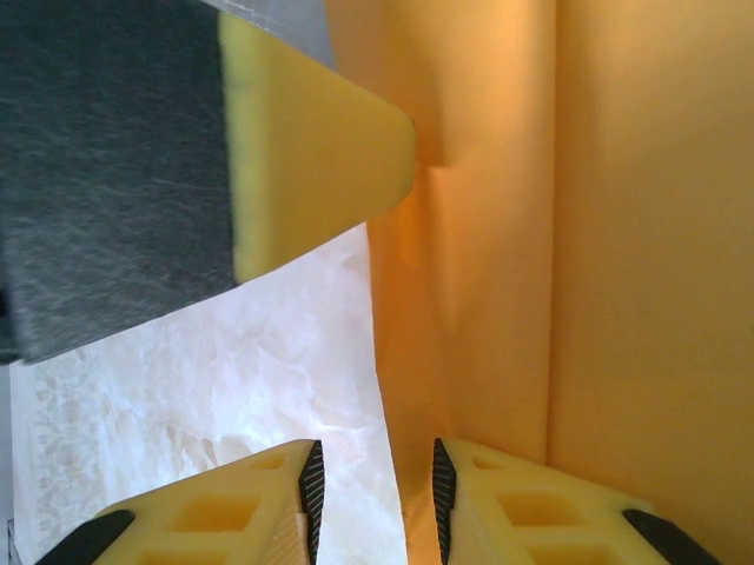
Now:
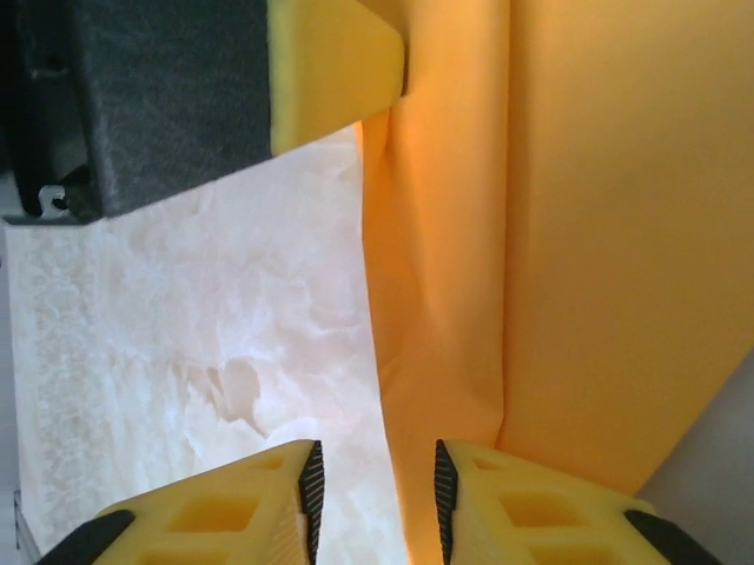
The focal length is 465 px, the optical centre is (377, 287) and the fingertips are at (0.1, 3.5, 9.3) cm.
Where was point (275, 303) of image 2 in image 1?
[273, 385]
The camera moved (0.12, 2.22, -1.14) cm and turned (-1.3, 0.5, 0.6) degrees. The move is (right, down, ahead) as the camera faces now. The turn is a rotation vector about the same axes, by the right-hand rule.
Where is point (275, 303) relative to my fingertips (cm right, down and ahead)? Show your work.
Match in image 1: (273, 385)
Lens distortion: small
Corrected for the turn = (273, 385) rotated by (1.3, -0.5, -0.6) degrees = (270, 375)
Shift in y = 375 - 303 = 72 px
Pixels from centre = 375 - 287 = 88 px
Depth = (focal length * move down - pixels from centre * move ahead) / shift = (465 * 2.22 - 88 * (-1.14)) / 72 = (1032.3 - (-100.32)) / 72 = 1132.62 / 72 = 15.7 cm
Right of the camera = (x - centre x) * depth / focal length = (275 - 377) * 15.7 / 465 = -3.4 cm
Down from the camera = (y - centre y) * depth / focal length = (303 - 287) * 15.7 / 465 = 0.5 cm
From the fingertips = (right, down, depth) - fingertips = (-3.4, 0.5, 15.7) - (0.1, 3.5, 9.3) = (-3.5, -3.0, 6.4) cm
If I closed now, would that point be between the fingertips? no
